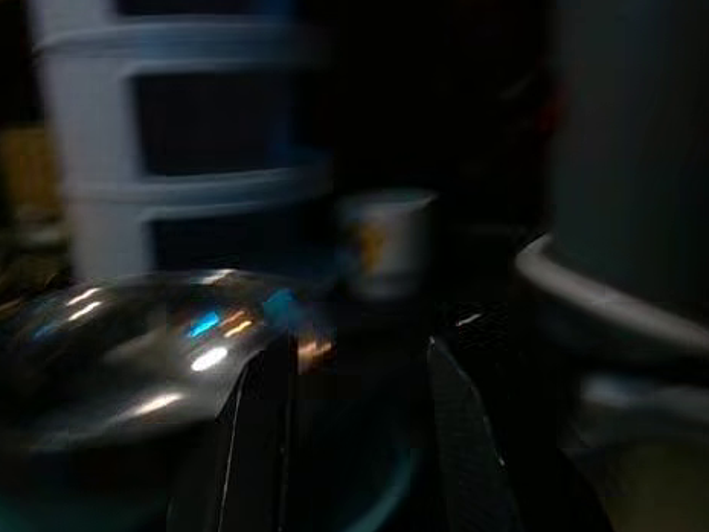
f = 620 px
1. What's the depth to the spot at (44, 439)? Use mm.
approx. 184 millimetres
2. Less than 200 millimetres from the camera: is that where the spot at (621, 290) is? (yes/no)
no
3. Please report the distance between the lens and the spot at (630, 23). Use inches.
approx. 14.3 inches
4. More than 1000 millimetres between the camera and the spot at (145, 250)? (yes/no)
no
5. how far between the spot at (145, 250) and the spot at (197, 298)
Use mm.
approx. 158 millimetres
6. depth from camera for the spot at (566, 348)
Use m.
approx. 0.435 metres
